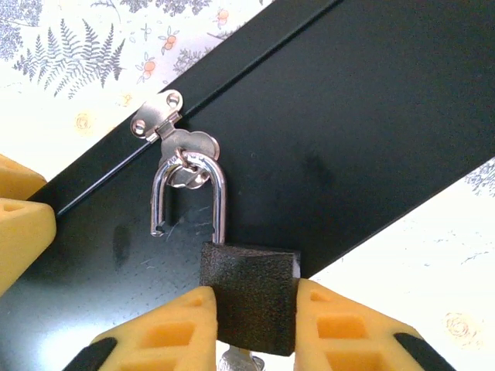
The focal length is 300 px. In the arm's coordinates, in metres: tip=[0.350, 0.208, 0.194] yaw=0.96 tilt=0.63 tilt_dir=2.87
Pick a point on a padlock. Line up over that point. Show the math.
Padlock: pixel (251, 297)
Going straight down, the gripper lands at: (253, 300)
Error right in the image ~ 0.001 m
Error up in the image ~ 0.003 m
Image right, in the arm's axes = (cos(yaw), sin(yaw)) = (cos(0.96), sin(0.96)) = (0.574, 0.819)
Image up, in the arm's axes = (-sin(yaw), cos(yaw)) = (-0.819, 0.574)
Move = error right * image right + error up * image up = 0.001 * (0.574, 0.819) + 0.003 * (-0.819, 0.574) = (-0.002, 0.003) m
New position = tip + move = (0.350, 0.208) + (-0.002, 0.003) = (0.348, 0.211) m
Length of the move = sqrt((-0.002)**2 + 0.003**2) = 0.004 m
Lined up already (within 0.02 m)? 0.004 < 0.02, so yes
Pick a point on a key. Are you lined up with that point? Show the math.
Key: pixel (240, 357)
Going straight down, the gripper lands at: (253, 300)
Error right in the image ~ -0.003 m
Error up in the image ~ -0.015 m
Image right, in the arm's axes = (cos(yaw), sin(yaw)) = (cos(0.96), sin(0.96)) = (0.574, 0.819)
Image up, in the arm's axes = (-sin(yaw), cos(yaw)) = (-0.819, 0.574)
Move = error right * image right + error up * image up = -0.003 * (0.574, 0.819) + (-0.015) * (-0.819, 0.574) = (0.011, -0.011) m
New position = tip + move = (0.350, 0.208) + (0.011, -0.011) = (0.361, 0.197) m
Length of the move = sqrt(0.011**2 + (-0.011)**2) = 0.016 m
Lined up (within 0.02 m)? 0.016 < 0.02, so yes
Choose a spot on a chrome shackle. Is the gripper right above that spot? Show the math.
Chrome shackle: pixel (218, 201)
Going straight down, the gripper lands at: (253, 300)
Error right in the image ~ -0.012 m
Error up in the image ~ 0.031 m
Image right, in the arm's axes = (cos(yaw), sin(yaw)) = (cos(0.96), sin(0.96)) = (0.574, 0.819)
Image up, in the arm's axes = (-sin(yaw), cos(yaw)) = (-0.819, 0.574)
Move = error right * image right + error up * image up = -0.012 * (0.574, 0.819) + 0.031 * (-0.819, 0.574) = (-0.032, 0.008) m
New position = tip + move = (0.350, 0.208) + (-0.032, 0.008) = (0.318, 0.216) m
Length of the move = sqrt((-0.032)**2 + 0.008**2) = 0.033 m
Lined up (within 0.02 m)? 0.033 >= 0.02, so no
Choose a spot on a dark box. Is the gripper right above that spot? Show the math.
Dark box: pixel (332, 131)
Going straight down, the gripper lands at: (253, 300)
Error right in the image ~ 0.027 m
Error up in the image ~ 0.054 m
Image right, in the arm's axes = (cos(yaw), sin(yaw)) = (cos(0.96), sin(0.96)) = (0.574, 0.819)
Image up, in the arm's axes = (-sin(yaw), cos(yaw)) = (-0.819, 0.574)
Move = error right * image right + error up * image up = 0.027 * (0.574, 0.819) + 0.054 * (-0.819, 0.574) = (-0.029, 0.053) m
New position = tip + move = (0.350, 0.208) + (-0.029, 0.053) = (0.321, 0.261) m
Length of the move = sqrt((-0.029)**2 + 0.053**2) = 0.060 m
Lined up (within 0.02 m)? 0.060 >= 0.02, so no
